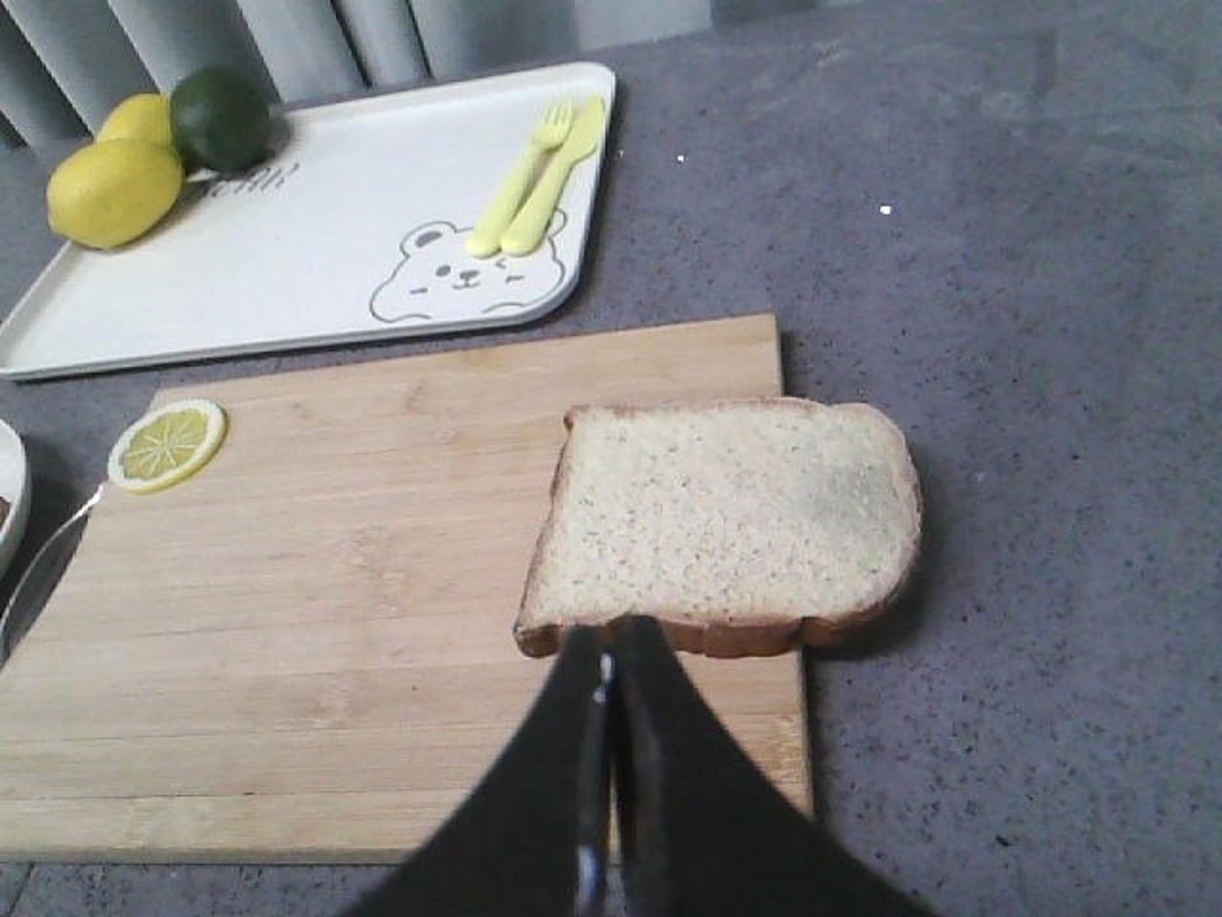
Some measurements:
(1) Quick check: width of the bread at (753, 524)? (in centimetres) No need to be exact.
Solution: Roughly 13 cm.
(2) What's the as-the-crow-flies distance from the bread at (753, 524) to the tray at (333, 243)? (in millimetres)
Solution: Roughly 371 mm.
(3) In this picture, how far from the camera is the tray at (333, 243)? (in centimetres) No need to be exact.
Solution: Roughly 59 cm.
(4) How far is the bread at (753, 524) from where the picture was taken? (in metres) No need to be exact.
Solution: Roughly 0.33 m.
